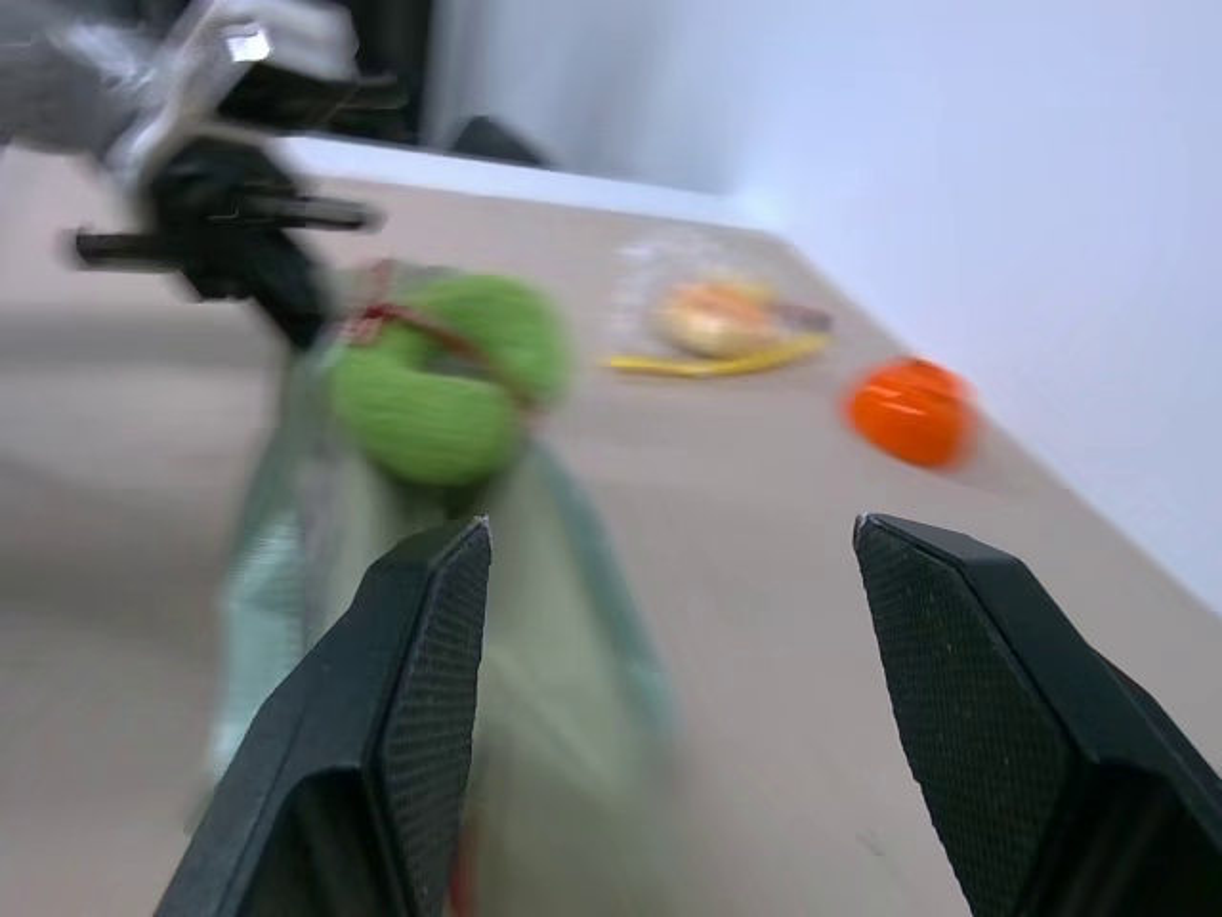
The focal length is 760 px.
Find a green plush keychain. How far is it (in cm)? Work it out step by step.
Pixel: (440, 425)
Edges: (368, 310), (522, 425)
Apparent size = sqrt((522 - 368)^2 + (425 - 310)^2) = 192 px
Real size ≈ 5.9 cm
Depth = focal length * real size / apparent size = 760 * 5.9 / 192 = 23.4 cm
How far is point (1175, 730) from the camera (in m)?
0.06
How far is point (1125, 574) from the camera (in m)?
0.52
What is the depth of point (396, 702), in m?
0.06
